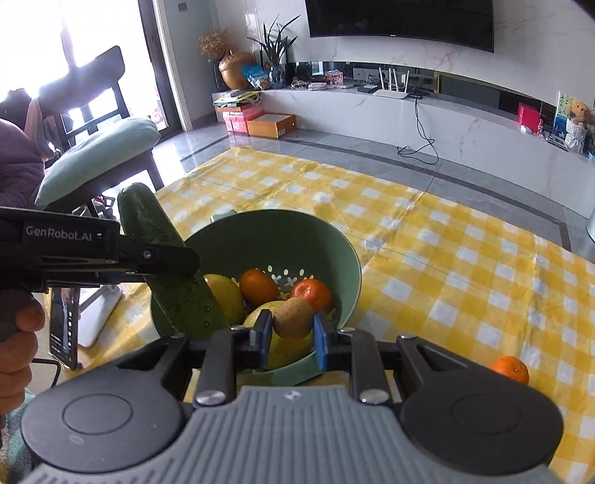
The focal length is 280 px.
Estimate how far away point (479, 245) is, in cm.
33.9
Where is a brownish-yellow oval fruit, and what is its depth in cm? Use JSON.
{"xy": [292, 321], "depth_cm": 13.2}
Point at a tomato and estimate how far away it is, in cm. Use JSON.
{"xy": [312, 291], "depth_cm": 27.5}
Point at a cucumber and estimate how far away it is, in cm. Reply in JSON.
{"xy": [186, 301], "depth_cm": 17.3}
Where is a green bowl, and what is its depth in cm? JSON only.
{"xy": [286, 244], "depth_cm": 32.6}
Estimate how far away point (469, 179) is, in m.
1.21
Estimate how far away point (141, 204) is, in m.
0.17
